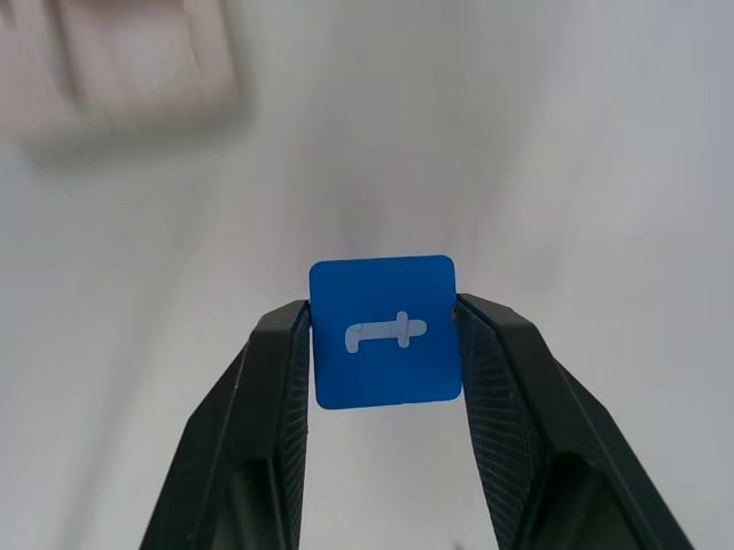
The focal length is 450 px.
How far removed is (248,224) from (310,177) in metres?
0.02

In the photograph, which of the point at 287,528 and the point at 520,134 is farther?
the point at 520,134

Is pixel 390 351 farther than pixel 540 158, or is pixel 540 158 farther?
pixel 540 158

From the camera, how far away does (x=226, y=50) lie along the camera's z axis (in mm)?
135

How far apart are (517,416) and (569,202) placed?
0.11m

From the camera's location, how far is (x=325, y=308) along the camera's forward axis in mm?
97

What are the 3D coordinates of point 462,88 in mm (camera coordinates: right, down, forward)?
(33, -61, 148)

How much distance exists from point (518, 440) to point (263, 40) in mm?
132

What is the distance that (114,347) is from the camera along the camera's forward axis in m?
0.14

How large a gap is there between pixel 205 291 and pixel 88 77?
6.9 cm

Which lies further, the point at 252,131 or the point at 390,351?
the point at 252,131

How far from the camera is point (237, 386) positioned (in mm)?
67

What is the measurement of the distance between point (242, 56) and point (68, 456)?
13.2 centimetres

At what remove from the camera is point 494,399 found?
0.241 ft

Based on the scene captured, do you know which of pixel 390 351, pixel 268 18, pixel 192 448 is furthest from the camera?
pixel 268 18

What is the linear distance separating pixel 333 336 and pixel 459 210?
7.1cm

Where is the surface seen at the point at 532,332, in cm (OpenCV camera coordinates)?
(2.8, 1.0, 7.4)

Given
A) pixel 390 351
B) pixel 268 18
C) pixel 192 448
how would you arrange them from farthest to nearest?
pixel 268 18
pixel 390 351
pixel 192 448

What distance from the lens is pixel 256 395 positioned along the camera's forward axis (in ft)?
0.21

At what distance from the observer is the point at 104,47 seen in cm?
12.7

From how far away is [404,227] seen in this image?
14.5cm

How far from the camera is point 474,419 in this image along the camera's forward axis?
0.287 feet

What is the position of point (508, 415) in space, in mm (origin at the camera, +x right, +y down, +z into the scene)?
(22, 21, 67)
